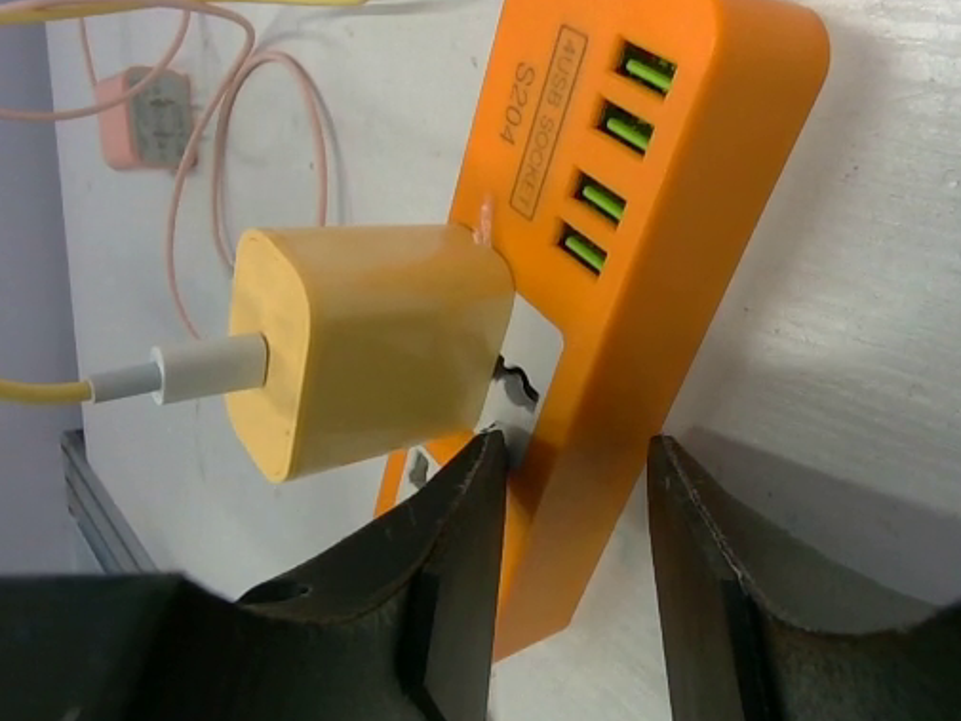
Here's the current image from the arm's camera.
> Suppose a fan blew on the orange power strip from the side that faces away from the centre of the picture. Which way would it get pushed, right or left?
Left
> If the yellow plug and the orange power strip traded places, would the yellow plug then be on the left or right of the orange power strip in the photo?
Right
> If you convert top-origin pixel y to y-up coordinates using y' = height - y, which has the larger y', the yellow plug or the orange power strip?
The orange power strip
